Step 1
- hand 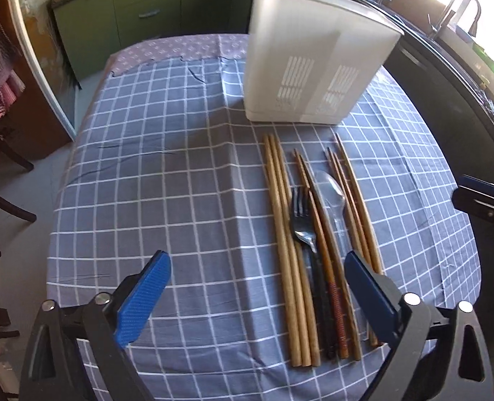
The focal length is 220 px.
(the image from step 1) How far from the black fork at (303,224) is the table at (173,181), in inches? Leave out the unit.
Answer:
5.2
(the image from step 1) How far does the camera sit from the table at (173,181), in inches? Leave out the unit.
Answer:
8.2
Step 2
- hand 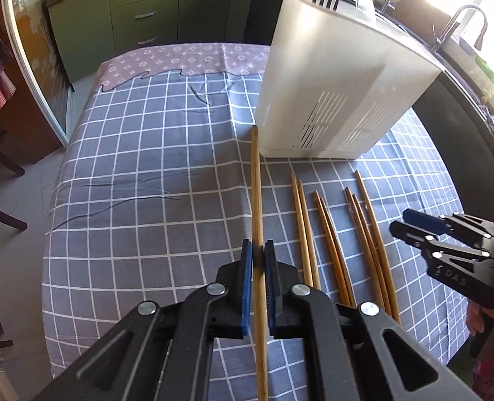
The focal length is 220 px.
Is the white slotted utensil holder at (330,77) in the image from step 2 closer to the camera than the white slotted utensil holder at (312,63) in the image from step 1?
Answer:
yes
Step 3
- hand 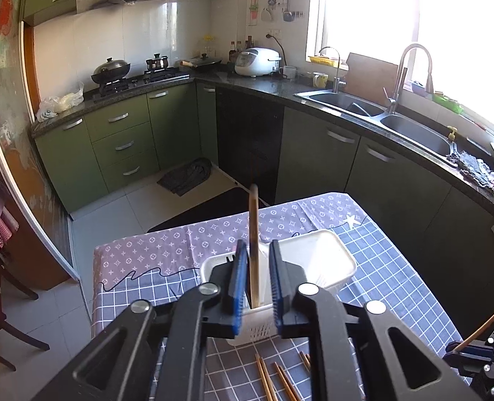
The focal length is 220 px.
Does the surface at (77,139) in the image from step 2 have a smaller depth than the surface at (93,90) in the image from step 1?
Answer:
yes
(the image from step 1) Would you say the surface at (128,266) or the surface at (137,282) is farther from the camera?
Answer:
surface at (128,266)
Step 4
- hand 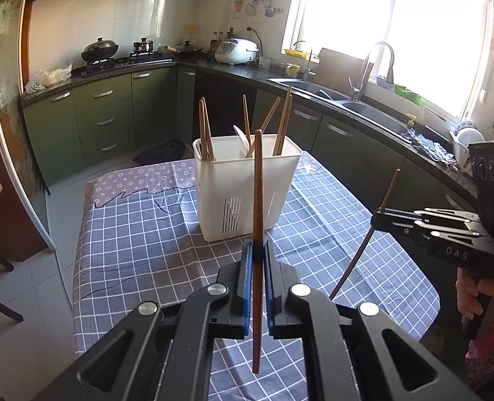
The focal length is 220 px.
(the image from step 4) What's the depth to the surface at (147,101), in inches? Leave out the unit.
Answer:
59.2
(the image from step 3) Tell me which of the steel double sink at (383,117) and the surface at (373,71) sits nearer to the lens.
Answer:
steel double sink at (383,117)
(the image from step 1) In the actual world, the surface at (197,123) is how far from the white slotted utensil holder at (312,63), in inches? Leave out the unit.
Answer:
5.6
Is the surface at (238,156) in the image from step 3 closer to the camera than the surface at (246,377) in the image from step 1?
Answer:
no
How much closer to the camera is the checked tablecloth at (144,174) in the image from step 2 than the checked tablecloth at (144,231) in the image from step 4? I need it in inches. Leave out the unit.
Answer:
6.2
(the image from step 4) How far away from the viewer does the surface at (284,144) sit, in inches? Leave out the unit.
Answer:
13.0
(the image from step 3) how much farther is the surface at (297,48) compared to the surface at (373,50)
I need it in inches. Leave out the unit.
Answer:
12.4
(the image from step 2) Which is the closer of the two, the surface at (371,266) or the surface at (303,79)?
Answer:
surface at (303,79)
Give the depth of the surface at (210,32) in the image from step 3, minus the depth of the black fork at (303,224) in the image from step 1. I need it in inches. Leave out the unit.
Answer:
59.4
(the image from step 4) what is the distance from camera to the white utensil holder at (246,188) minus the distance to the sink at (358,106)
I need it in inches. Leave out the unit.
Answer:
-30.2
